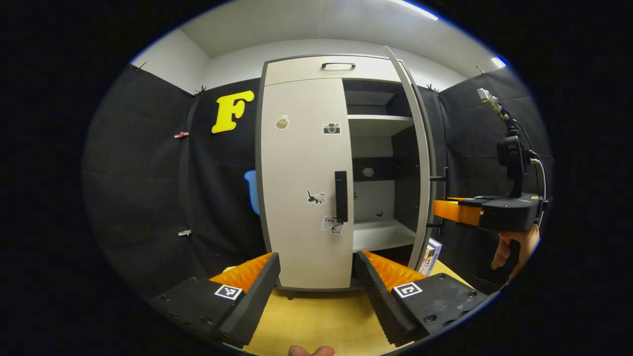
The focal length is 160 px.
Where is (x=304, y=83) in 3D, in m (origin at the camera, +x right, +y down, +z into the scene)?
(-0.049, -0.353, 0.421)

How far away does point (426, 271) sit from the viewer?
455 mm

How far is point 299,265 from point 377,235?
0.317 metres

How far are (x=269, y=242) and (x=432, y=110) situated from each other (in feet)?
4.268

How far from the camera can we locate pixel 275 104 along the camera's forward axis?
0.427 m

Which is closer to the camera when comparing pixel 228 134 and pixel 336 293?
pixel 336 293

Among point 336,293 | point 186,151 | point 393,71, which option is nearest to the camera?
point 393,71

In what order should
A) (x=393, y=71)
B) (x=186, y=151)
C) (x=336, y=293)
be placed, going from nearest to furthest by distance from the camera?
(x=393, y=71), (x=336, y=293), (x=186, y=151)

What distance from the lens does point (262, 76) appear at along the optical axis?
423 millimetres

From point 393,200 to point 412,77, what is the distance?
0.671m

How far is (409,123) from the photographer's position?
46.9 cm

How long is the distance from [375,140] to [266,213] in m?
0.633

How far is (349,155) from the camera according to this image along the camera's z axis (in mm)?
428

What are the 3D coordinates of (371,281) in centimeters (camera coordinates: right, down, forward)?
(3.7, 8.2, 8.9)

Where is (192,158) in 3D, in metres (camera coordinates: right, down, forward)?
(-0.849, -0.169, 0.802)

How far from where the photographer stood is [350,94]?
556 mm

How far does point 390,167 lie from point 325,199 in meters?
0.499

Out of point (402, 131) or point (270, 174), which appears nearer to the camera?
point (270, 174)

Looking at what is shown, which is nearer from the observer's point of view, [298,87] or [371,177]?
[298,87]

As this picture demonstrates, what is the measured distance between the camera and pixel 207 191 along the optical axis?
0.861m

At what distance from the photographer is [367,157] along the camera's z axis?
2.548ft

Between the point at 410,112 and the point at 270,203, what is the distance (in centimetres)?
58.2

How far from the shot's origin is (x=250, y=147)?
878 millimetres
